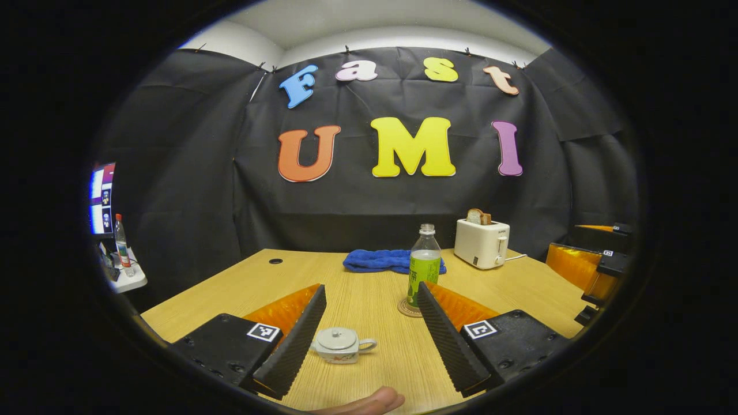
What's the camera's distance to the round coaster near (406,309)? (in millimetres) -> 328
What's the camera's distance to the wooden table near (369,300)? (in millimetres) -> 381
What's the camera's distance to the green label near (424,265)? (in millimetres) -> 292
What's the camera's distance to the small white lidded ceramic teapot near (340,344)? (in millimetres) -> 171
What's the camera's distance to pixel (285,225)? (in millimetres) -> 740
What's the camera's distance to pixel (296,261)? (in millimetres) -> 608
need distance the green label near (424,265) to the round coaster near (406,309)
(in millimetres) -> 133
I'm trying to figure out if pixel (224,237) or pixel (477,216) is closer to the camera. Which? -> pixel (477,216)
